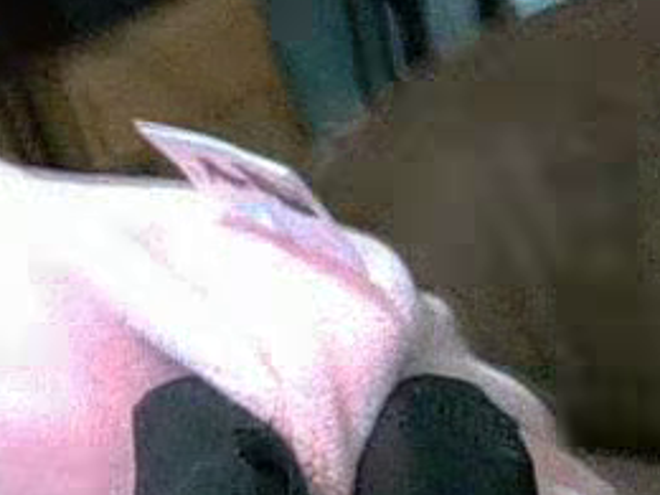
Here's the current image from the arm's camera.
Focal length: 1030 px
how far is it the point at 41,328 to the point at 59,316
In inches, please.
0.1 in
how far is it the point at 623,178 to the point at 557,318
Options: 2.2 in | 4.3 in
4.3 in
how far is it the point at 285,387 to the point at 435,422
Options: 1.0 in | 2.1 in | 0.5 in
0.5 in
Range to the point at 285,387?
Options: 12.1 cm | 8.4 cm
8.4 cm
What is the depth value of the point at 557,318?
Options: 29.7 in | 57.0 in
29.7 in
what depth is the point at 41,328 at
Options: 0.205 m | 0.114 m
0.114 m
